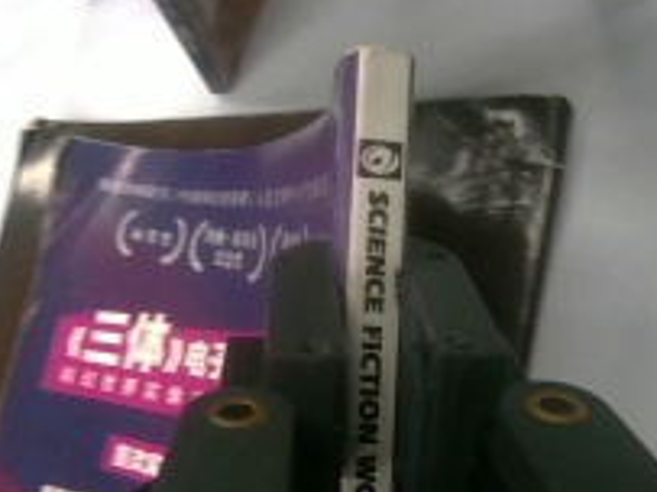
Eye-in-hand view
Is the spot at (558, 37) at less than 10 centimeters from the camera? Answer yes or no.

no

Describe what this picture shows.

A dark gripper holds a Science Fiction publication by its pale spine, with a purple cover bearing Chinese text and a dark, shiny item behind it on a white surface.

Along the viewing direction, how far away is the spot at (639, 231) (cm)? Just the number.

14.3

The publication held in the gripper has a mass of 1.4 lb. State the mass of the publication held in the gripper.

1.4 lb

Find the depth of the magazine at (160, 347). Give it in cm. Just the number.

19.2

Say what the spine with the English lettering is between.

Two dark gripper fingers

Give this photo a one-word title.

Gripping

